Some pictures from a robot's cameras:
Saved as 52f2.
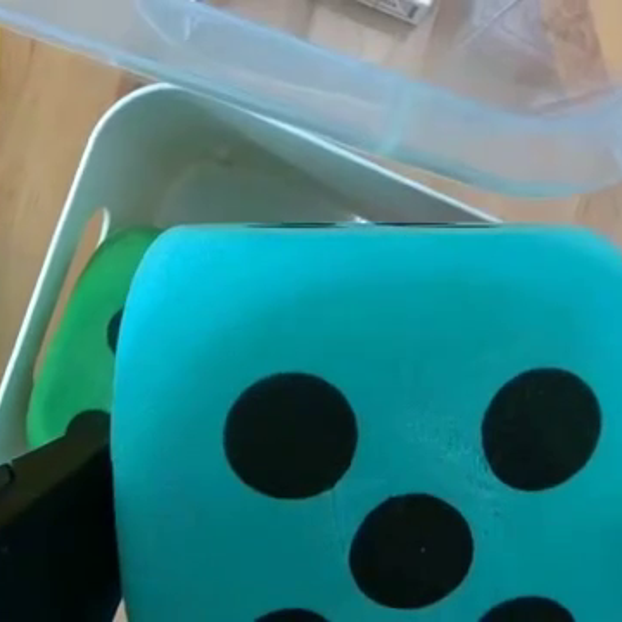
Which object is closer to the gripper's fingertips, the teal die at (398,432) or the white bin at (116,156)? the teal die
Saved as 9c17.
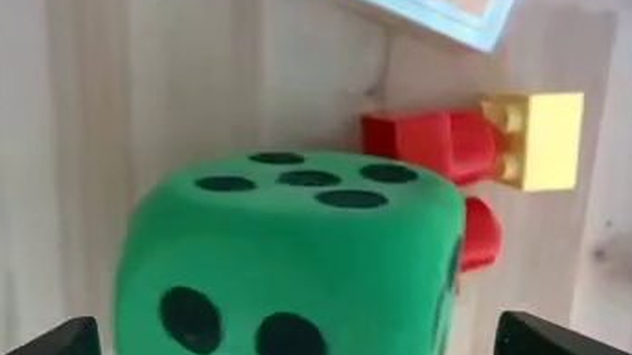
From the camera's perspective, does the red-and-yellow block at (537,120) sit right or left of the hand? right
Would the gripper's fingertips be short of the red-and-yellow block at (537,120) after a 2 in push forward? yes
